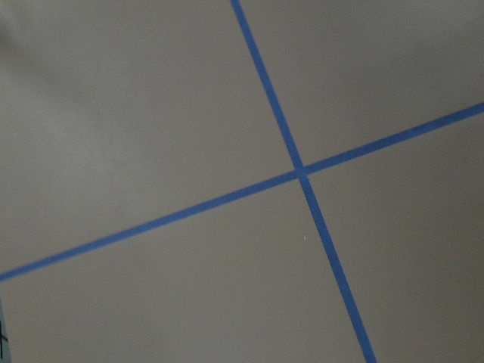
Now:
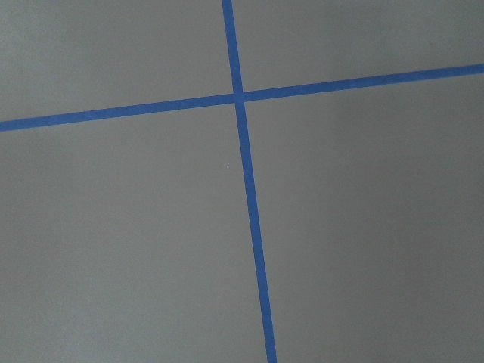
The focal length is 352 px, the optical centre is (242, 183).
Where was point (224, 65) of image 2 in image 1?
[281, 146]
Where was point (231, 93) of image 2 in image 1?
[292, 170]
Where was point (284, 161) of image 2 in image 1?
[360, 223]
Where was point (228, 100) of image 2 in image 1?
[291, 177]
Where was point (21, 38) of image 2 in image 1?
[111, 166]
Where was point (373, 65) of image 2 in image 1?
[428, 110]
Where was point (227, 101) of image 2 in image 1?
[291, 178]
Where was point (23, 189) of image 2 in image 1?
[127, 294]
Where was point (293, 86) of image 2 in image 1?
[351, 150]
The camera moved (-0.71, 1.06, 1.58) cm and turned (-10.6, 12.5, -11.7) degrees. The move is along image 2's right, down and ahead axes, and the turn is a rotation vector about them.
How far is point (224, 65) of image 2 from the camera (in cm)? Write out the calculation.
Same point in image 1: (281, 146)
Lens distortion: small
Corrected for the turn = (281, 146) rotated by (10.6, -12.5, 11.7) degrees = (218, 80)
Disparity in y = 80 − 65 = 15 px
Pixels from centre = 80 − 183 = -103 px
Depth = (focal length × move down − pixels from centre × move ahead) / disparity = (352 × 1.06 − (-103) × 1.58) / 15 = (373.12 − (-162.74)) / 15 = 535.86 / 15 = 35.7 cm
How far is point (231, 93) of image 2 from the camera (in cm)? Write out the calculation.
Same point in image 1: (292, 170)
Lens distortion: small
Corrected for the turn = (292, 170) rotated by (10.6, -12.5, 11.7) degrees = (224, 107)
Disparity in y = 107 − 93 = 14 px
Pixels from centre = 107 − 183 = -76 px
Depth = (focal length × move down − pixels from centre × move ahead) / disparity = (352 × 1.06 − (-76) × 1.58) / 14 = (373.12 − (-120.08)) / 14 = 493.2 / 14 = 35.2 cm
